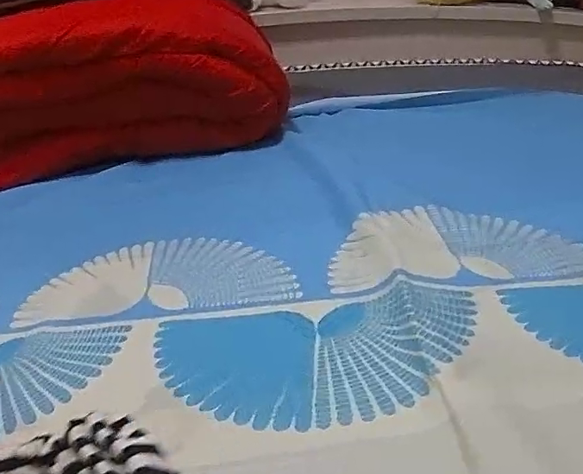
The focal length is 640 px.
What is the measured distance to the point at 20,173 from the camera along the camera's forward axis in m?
0.922

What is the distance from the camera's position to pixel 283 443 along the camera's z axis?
1.286ft

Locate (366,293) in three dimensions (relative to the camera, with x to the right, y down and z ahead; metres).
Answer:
(0.064, 0.048, 0.548)

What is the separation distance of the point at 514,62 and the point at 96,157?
0.971 metres

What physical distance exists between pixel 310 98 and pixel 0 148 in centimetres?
53.1

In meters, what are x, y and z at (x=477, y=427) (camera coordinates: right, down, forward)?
(0.118, 0.119, 0.383)

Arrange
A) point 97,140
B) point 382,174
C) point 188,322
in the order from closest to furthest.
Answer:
point 188,322 < point 382,174 < point 97,140

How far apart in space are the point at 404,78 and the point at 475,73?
159 millimetres

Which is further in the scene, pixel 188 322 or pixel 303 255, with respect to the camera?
pixel 303 255

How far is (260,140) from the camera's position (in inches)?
38.25

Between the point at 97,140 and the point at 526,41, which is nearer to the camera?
the point at 97,140

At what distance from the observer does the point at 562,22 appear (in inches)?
54.63

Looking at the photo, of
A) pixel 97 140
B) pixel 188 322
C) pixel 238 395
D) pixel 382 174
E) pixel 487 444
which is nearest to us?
pixel 487 444

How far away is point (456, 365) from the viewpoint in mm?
445

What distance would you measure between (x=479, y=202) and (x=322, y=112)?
17.60 inches

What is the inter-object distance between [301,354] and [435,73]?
96.0 cm

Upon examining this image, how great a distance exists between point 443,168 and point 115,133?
18.56 inches

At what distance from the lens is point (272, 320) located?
52.9cm

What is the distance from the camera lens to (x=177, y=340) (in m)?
0.517

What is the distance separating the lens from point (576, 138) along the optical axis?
920mm

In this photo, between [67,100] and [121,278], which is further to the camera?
[67,100]

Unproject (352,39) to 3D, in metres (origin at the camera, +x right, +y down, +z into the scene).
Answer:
(0.125, -0.445, 1.392)

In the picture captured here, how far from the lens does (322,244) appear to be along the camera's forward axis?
0.645 meters
